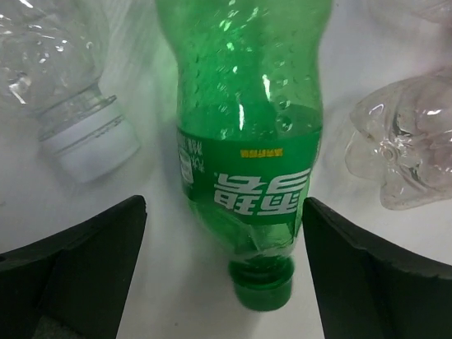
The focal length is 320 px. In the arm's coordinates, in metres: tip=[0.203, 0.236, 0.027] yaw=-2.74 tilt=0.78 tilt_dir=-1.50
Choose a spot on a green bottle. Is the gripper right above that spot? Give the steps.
Green bottle: at (244, 26)
Going straight down, the gripper lands at: (221, 203)
Offset right in the image ~ -0.002 m
Offset up in the image ~ 0.068 m
Image right, in the arm's axes = (cos(yaw), sin(yaw)) = (cos(-2.74), sin(-2.74)) = (-0.920, -0.391)
Image up, in the arm's axes = (-sin(yaw), cos(yaw)) = (0.391, -0.920)
Move = offset right * image right + offset up * image up = -0.002 * (-0.920, -0.391) + 0.068 * (0.391, -0.920) = (0.028, -0.062) m
Target = tip + move = (0.203, 0.236) + (0.028, -0.062) = (0.231, 0.174) m
Length of the move = sqrt(0.028**2 + (-0.062)**2) = 0.068 m
Lined up (within 0.02 m)? 0.068 >= 0.02, so no
